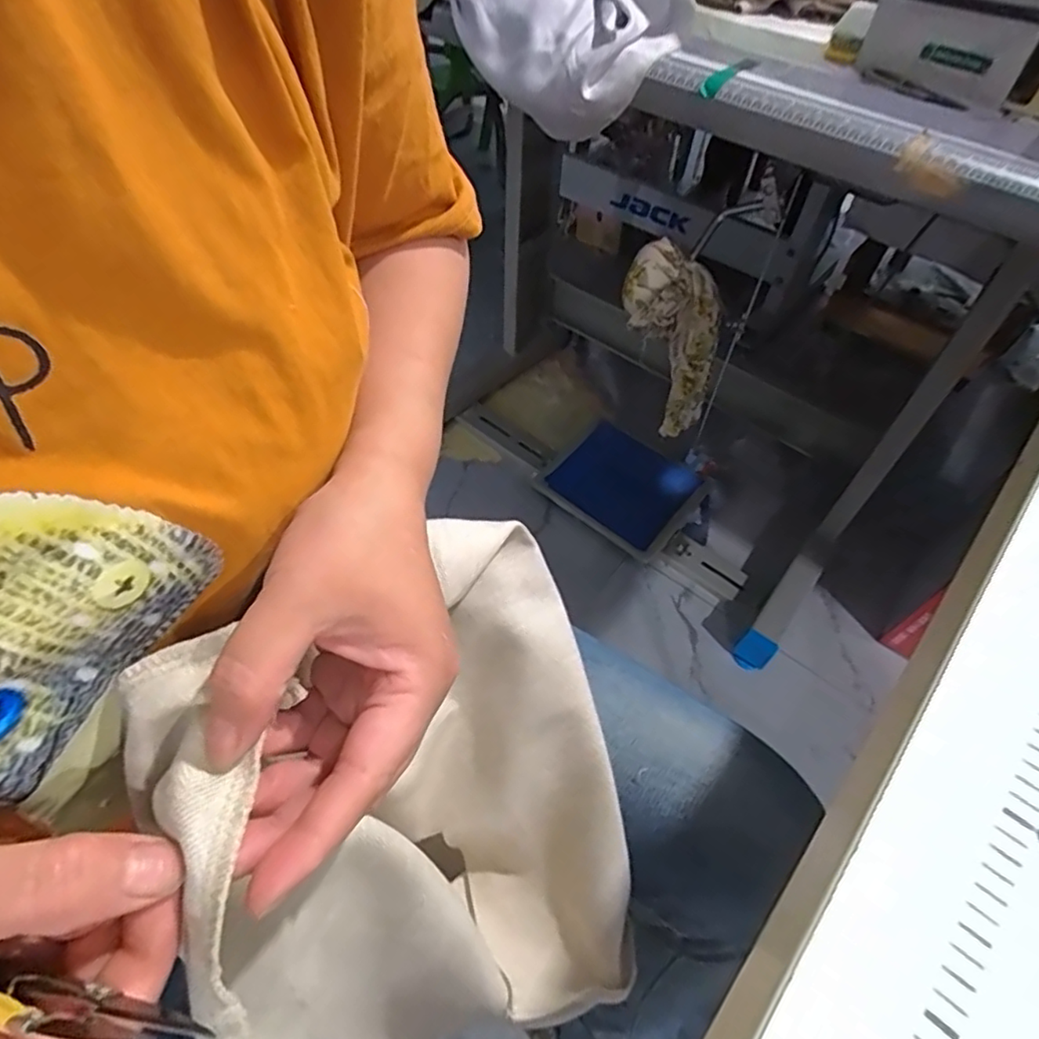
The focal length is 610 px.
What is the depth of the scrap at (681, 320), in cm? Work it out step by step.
Edge pixels: (651, 241), (700, 416)
Actual size ~ 22.7 cm
Size in pixels = sqrt((700 - 651)**2 + (416 - 241)**2) = 182 px
Depth = focal length * actual size / size in pixels = 610 * 22.7 / 182 = 76.1 cm
